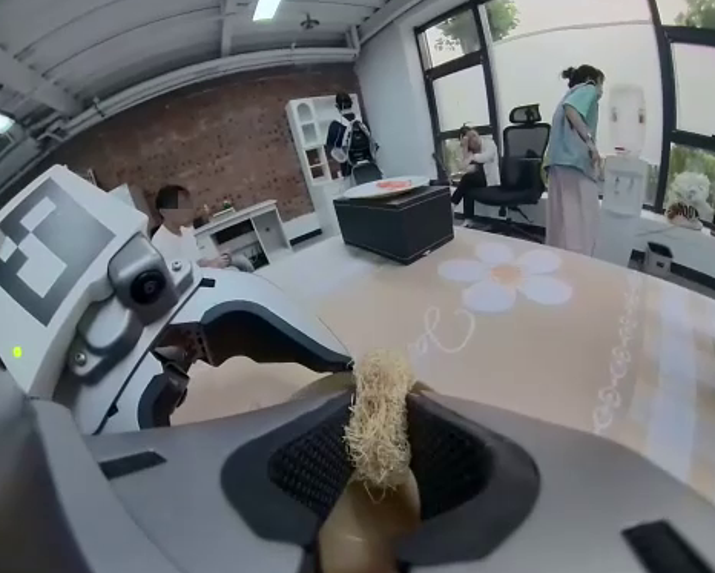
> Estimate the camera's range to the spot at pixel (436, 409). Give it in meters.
Approximately 0.073 m.
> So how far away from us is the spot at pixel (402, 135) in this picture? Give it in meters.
2.798 m from the camera.
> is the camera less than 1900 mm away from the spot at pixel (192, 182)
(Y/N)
N
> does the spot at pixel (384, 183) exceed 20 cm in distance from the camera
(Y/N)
Y
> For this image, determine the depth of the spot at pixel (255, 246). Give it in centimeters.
The depth is 293.8 cm.
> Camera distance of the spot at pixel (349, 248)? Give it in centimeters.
It's 46.4 cm away.
